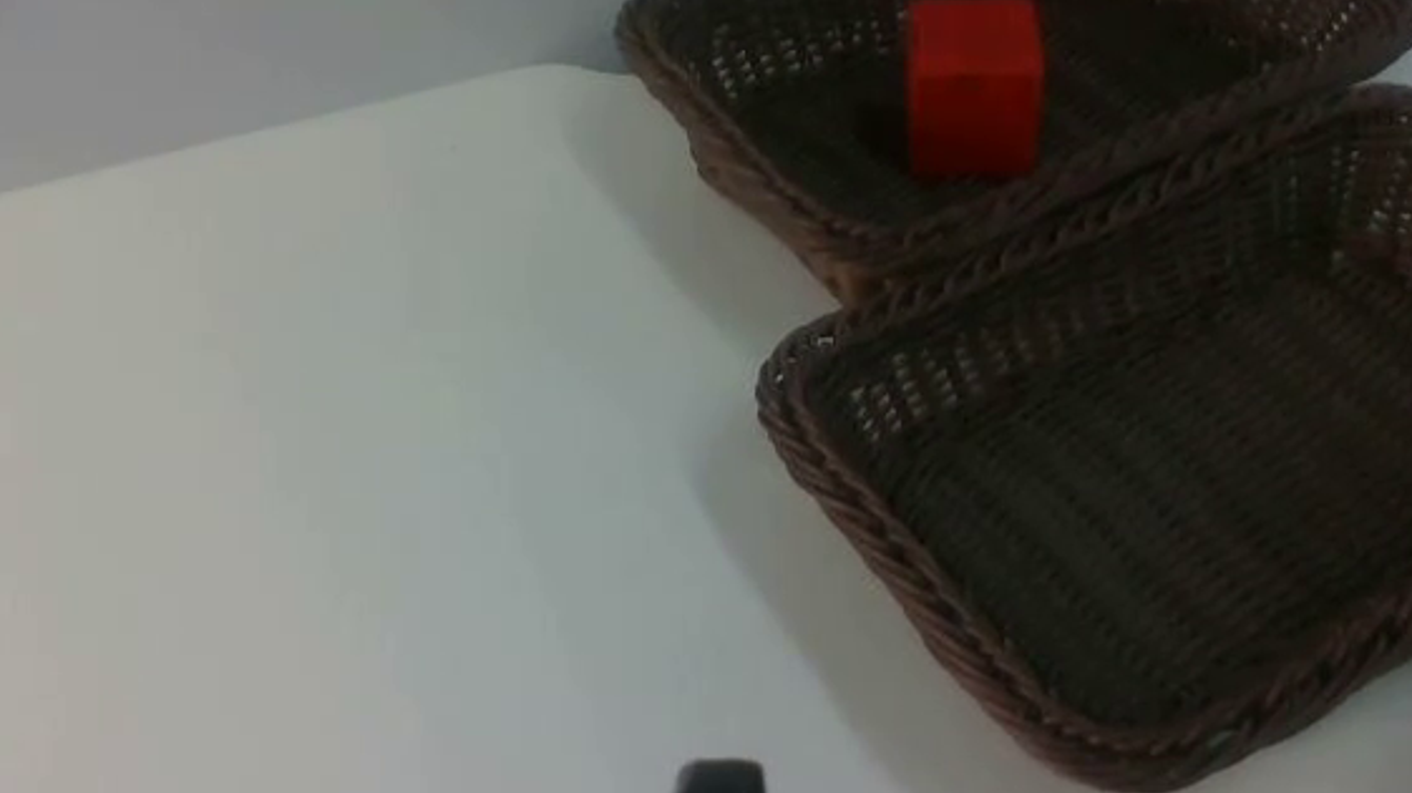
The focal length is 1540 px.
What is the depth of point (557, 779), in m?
0.48
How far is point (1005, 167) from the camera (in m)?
0.62
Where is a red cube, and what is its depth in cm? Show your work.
Location: (975, 46)
Endpoints: (909, 86), (1043, 86)
Span in the image = 1043 − 909 = 134 px
Real span ≈ 5.0 cm
Distance from the camera = focal length × real span / span in the image = 1540 × 5.0 / 134 = 57.5 cm
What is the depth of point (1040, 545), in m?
0.51
